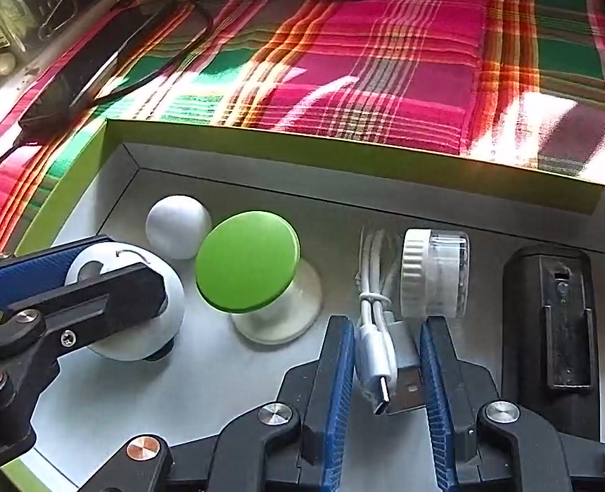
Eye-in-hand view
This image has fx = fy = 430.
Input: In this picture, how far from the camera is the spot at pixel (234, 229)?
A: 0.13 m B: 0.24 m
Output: A
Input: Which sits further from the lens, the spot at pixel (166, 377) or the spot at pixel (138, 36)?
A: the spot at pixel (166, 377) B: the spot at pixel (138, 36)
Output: B
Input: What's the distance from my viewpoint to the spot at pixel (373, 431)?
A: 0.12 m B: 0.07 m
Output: A
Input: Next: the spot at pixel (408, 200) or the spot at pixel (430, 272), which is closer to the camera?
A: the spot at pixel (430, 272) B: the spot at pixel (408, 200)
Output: A
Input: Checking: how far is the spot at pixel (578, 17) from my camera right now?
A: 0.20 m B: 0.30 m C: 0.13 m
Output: A
